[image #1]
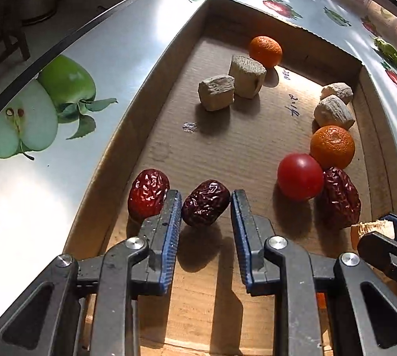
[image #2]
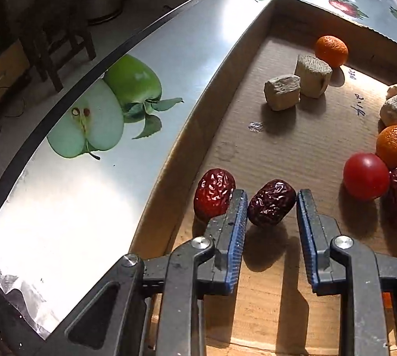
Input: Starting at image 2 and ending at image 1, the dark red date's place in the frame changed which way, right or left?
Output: Left.
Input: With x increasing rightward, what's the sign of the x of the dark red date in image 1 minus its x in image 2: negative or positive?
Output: Negative.
